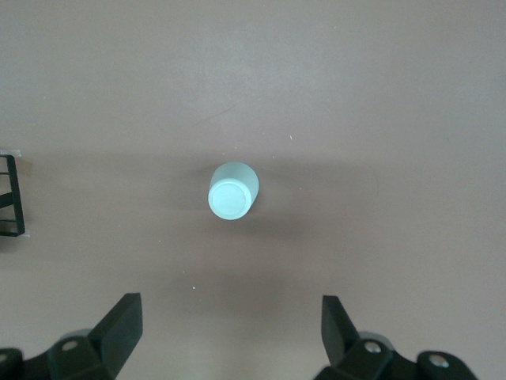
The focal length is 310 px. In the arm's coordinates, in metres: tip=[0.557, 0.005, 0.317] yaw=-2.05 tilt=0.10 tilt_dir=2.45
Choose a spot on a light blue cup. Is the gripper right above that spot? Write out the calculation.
Light blue cup: pixel (234, 181)
Spot straight below the gripper: (248, 197)
Offset right in the picture ≈ -0.018 m
Offset up in the picture ≈ 0.022 m
Picture right, in the arm's axes = (cos(yaw), sin(yaw)) = (cos(-2.05), sin(-2.05)) = (-0.461, -0.887)
Picture up, in the arm's axes = (-sin(yaw), cos(yaw)) = (0.887, -0.461)
Move = offset right · picture right + offset up · picture up = -0.018 · (-0.461, -0.887) + 0.022 · (0.887, -0.461) = (0.028, 0.006) m
New position = tip + move = (0.557, 0.005) + (0.028, 0.006) = (0.585, 0.011) m
Distance to move = √(0.028² + 0.006²) = 0.029 m
Lined up (within 0.02 m)? 0.029 ≥ 0.02, so no
